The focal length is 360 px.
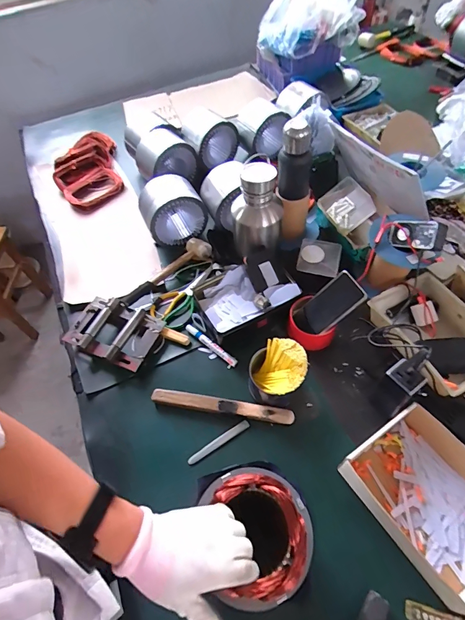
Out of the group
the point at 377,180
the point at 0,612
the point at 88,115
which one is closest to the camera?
the point at 0,612

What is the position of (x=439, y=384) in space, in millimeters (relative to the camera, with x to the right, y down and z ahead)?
(396, 143, 681)

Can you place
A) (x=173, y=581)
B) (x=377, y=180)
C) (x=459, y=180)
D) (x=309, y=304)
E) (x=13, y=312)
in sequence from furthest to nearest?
(x=13, y=312)
(x=459, y=180)
(x=377, y=180)
(x=309, y=304)
(x=173, y=581)

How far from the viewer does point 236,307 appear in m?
0.782

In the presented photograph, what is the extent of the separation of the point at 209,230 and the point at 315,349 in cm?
42.8

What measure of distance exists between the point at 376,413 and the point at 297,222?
0.502 m

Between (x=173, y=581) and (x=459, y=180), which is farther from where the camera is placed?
(x=459, y=180)

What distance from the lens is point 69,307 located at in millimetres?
855

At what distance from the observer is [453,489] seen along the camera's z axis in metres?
0.600

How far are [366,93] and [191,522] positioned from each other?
132.6 centimetres

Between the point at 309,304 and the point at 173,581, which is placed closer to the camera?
the point at 173,581

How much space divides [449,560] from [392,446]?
175mm

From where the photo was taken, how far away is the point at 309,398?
2.349 feet

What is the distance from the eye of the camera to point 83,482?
1.274 feet

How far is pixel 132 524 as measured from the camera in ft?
1.308

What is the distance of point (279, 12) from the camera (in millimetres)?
1181

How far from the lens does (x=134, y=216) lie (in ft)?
3.527

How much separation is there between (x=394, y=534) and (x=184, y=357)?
19.34 inches

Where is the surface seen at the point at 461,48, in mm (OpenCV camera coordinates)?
(867, -992, 1351)

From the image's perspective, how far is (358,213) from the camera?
865 mm

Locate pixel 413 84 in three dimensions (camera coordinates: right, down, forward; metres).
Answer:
(0.739, -0.921, 1.458)

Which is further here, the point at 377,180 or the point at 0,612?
the point at 377,180

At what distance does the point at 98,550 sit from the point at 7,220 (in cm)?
195.7
